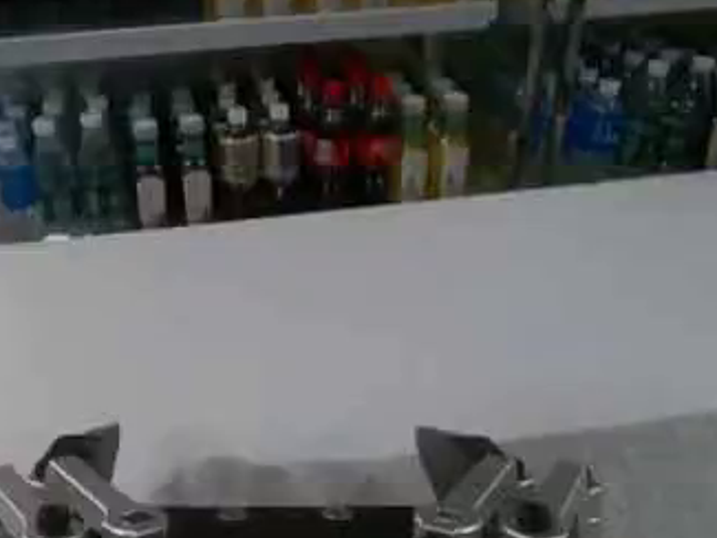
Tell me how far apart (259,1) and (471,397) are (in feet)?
2.971

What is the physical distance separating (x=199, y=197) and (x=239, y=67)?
287 millimetres

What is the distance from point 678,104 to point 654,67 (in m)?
0.090

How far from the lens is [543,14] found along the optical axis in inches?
42.25

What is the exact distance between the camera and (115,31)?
3.222 feet

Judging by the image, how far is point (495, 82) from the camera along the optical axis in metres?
1.203

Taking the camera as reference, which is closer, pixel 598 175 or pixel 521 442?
pixel 521 442

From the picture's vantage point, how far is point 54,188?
1.069 m

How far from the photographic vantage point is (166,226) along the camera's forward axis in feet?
3.813

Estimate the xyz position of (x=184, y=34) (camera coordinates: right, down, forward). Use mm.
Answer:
(-247, -333, 1001)

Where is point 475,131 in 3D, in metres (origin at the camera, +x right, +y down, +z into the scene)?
(0.189, -0.232, 1.276)

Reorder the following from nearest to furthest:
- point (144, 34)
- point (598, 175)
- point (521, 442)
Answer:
point (521, 442), point (144, 34), point (598, 175)

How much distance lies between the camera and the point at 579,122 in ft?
4.247

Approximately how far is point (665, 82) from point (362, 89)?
50.2 cm

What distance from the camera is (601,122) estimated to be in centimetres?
129.0

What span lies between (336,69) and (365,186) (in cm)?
20.6

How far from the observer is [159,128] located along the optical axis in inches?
44.53

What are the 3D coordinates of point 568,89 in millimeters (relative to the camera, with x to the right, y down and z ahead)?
(293, -259, 1111)

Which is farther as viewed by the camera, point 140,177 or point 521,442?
point 140,177

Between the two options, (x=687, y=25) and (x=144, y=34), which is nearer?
(x=144, y=34)

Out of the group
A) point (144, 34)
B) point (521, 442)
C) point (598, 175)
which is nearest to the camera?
point (521, 442)

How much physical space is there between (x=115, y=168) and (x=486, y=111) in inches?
23.92

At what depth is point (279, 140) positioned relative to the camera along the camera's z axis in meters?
1.136
